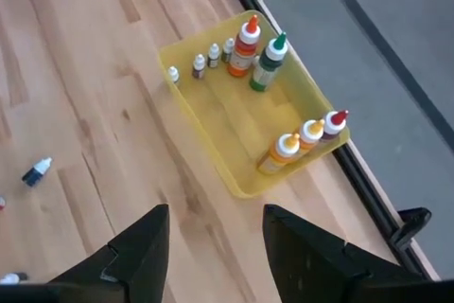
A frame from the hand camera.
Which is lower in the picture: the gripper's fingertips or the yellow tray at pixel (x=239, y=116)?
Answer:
The gripper's fingertips are lower in the picture.
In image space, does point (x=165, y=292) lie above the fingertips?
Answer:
No.
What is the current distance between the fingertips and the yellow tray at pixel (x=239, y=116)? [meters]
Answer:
The gap is 0.411 meters.
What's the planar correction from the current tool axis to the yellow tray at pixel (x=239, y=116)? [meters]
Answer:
To line the gripper up with the yellow tray at pixel (x=239, y=116) in its own frame, it should move 0.066 meters right and 0.044 meters down.
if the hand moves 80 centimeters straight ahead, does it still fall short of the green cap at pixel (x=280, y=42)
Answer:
No.
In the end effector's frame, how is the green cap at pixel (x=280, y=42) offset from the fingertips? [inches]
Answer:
Measured from the fingertips in the end effector's frame, the green cap at pixel (x=280, y=42) lies 4.3 inches right, 2.7 inches up and 14.2 inches forward.
